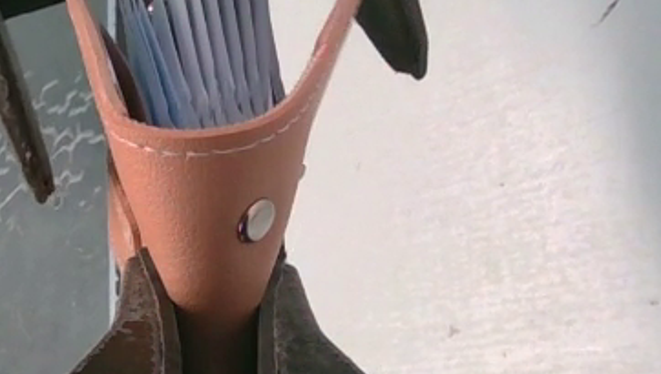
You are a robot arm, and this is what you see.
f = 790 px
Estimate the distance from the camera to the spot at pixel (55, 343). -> about 19.6 inches
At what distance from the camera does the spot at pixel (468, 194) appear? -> about 12.8 inches
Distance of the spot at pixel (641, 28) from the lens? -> about 11.4 inches
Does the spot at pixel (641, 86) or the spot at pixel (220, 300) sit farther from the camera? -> the spot at pixel (641, 86)
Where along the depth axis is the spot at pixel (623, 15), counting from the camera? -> about 11.6 inches
